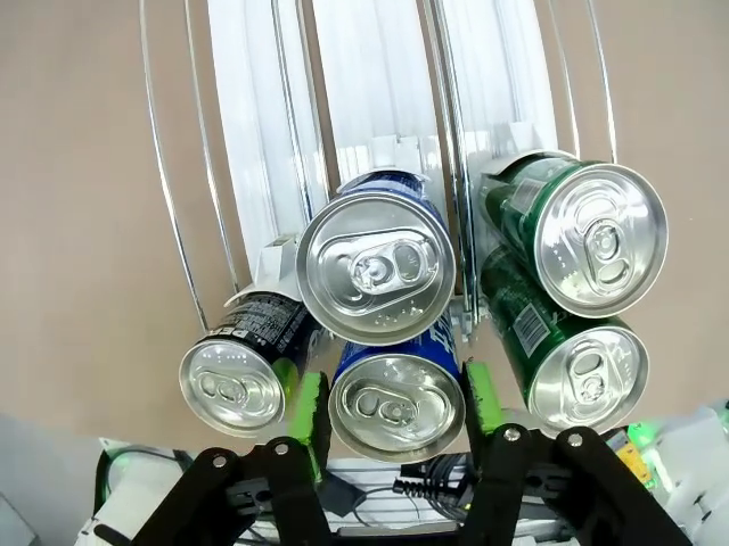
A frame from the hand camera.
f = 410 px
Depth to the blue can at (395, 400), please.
13.5 cm
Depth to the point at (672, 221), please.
23.9 cm
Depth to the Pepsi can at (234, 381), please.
16.9 cm
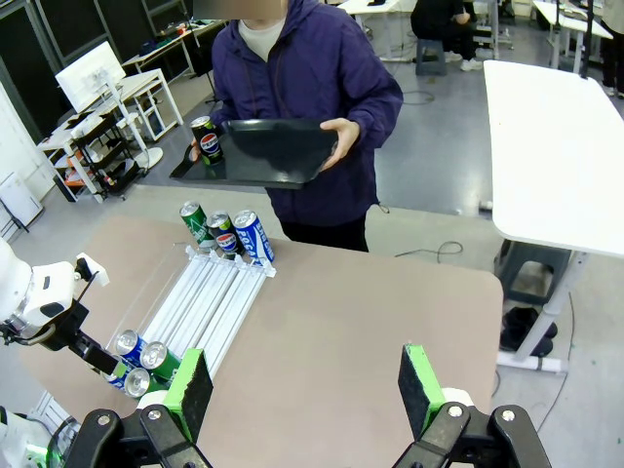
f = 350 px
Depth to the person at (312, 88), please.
70.3 cm
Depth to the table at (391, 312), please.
64.1 cm
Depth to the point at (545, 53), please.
337.5 cm
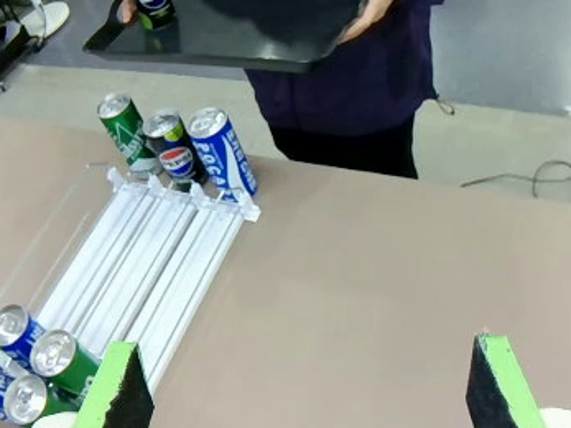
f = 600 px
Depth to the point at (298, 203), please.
76.2 cm
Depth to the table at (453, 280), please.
64.1 cm
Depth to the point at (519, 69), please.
210.1 cm
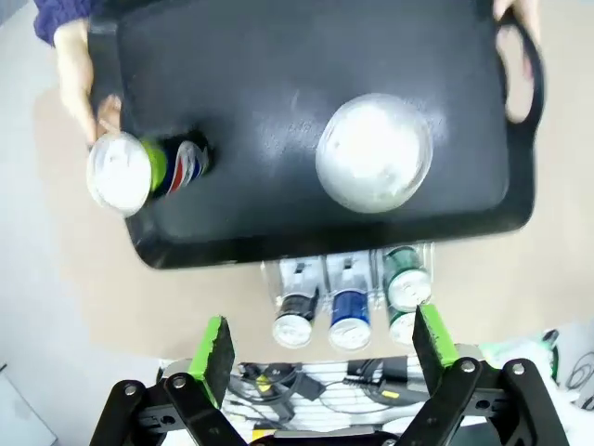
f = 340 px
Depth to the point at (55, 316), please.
186.5 cm
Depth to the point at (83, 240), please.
58.5 cm
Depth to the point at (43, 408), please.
244.9 cm
